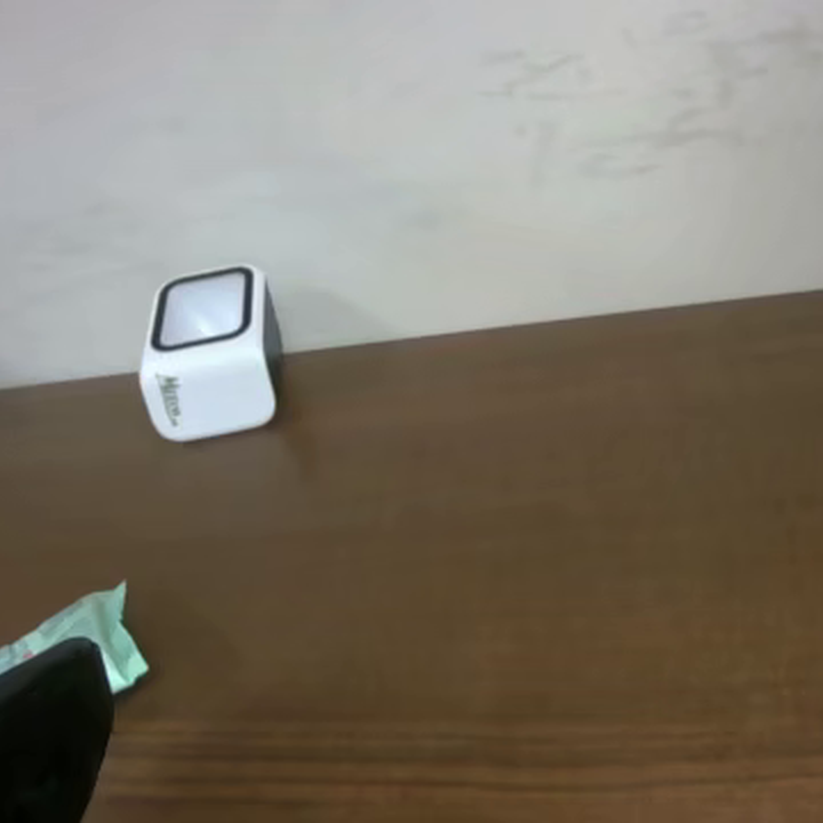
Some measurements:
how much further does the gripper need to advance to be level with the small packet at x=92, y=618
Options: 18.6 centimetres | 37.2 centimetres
18.6 centimetres
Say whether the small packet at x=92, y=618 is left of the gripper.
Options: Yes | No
Yes
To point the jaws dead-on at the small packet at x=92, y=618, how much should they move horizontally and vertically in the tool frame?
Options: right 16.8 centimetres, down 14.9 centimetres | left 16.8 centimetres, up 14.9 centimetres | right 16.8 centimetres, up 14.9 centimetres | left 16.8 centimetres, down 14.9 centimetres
left 16.8 centimetres, down 14.9 centimetres
